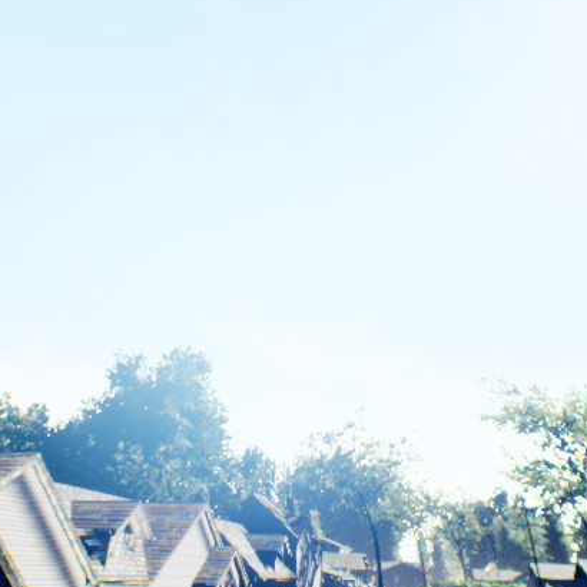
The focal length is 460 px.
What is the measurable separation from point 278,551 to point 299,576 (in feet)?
26.8

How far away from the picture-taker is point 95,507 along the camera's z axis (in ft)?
77.2

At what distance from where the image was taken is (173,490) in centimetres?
7333

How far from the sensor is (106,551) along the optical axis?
21517 mm

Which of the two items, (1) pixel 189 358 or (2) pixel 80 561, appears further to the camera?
(1) pixel 189 358

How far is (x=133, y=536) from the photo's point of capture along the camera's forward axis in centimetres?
2363

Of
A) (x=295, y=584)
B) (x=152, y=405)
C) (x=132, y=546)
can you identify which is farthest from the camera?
(x=152, y=405)

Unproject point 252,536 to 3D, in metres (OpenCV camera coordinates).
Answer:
(-4.12, 23.82, 43.82)

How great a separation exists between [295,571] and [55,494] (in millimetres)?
35125

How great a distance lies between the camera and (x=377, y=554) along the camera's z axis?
59258 mm

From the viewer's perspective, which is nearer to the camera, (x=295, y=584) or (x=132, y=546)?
(x=132, y=546)

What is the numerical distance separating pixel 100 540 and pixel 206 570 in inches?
368

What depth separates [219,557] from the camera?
29.4 m

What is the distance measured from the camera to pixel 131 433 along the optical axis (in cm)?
6891

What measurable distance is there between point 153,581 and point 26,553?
854cm

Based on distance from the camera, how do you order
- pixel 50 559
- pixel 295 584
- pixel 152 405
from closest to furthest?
1. pixel 50 559
2. pixel 295 584
3. pixel 152 405

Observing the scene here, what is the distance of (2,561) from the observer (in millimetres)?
14299

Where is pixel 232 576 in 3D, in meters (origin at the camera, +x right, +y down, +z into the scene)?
(-4.21, 19.25, 30.34)

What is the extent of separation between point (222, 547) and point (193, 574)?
287 cm

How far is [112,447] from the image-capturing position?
64.2 m

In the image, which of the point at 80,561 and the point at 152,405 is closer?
the point at 80,561

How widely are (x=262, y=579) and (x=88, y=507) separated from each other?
774 inches

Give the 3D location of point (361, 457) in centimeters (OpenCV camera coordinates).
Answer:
(858, 2166, 5944)
